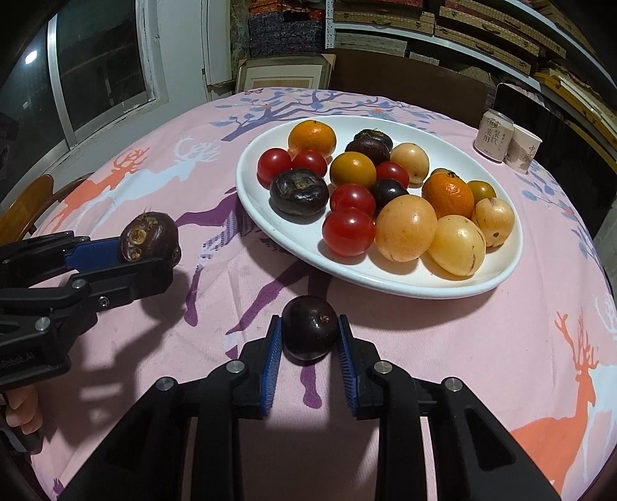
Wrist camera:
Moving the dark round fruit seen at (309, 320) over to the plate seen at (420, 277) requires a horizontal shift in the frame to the right.
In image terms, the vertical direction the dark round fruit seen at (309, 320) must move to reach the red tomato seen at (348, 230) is up.
